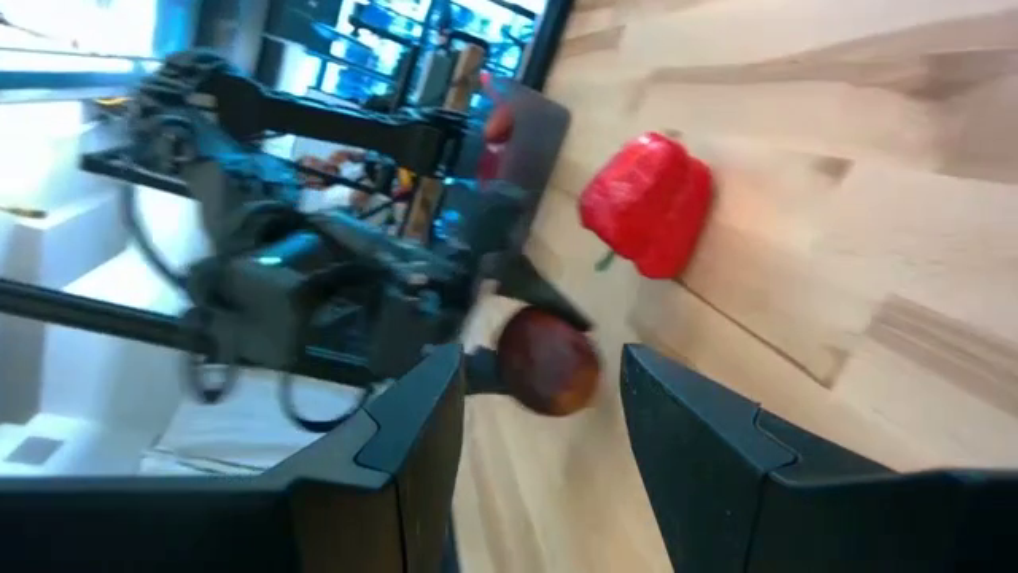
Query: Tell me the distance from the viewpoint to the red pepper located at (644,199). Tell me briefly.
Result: The red pepper located at (644,199) sits 0.287 m from the camera.
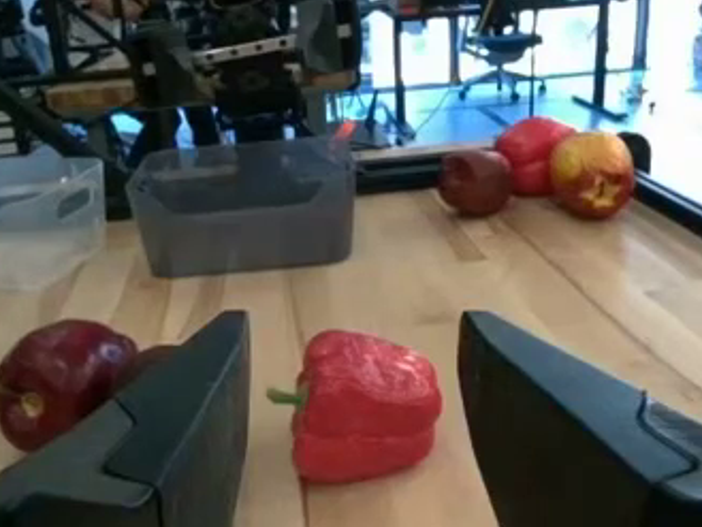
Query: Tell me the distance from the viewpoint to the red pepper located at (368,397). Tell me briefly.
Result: The red pepper located at (368,397) sits 0.331 m from the camera.
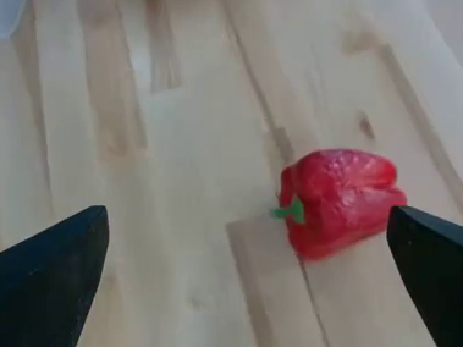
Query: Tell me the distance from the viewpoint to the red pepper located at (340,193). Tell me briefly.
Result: The red pepper located at (340,193) sits 0.242 m from the camera.
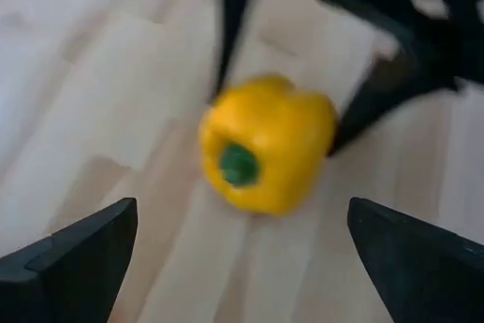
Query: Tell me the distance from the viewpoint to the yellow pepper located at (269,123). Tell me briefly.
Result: The yellow pepper located at (269,123) sits 0.179 m from the camera.
